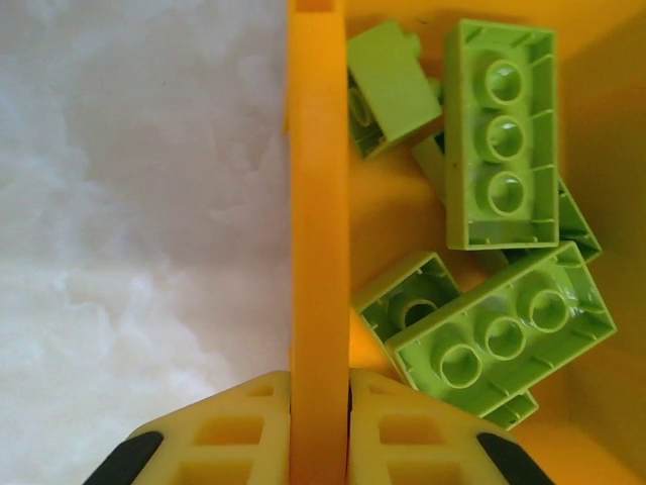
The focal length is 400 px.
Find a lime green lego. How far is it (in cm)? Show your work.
Position in the image: (394, 101)
Edges: (361, 34), (406, 134)
Size in the image = sqrt((406 - 361)^2 + (134 - 34)^2) = 110 px
Real size: about 3.0 cm
Distance = focal length * real size / size in the image = 400 * 3.0 / 110 = 10.9 cm
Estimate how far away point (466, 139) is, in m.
0.106
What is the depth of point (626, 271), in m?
0.118
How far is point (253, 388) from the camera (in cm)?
8.1
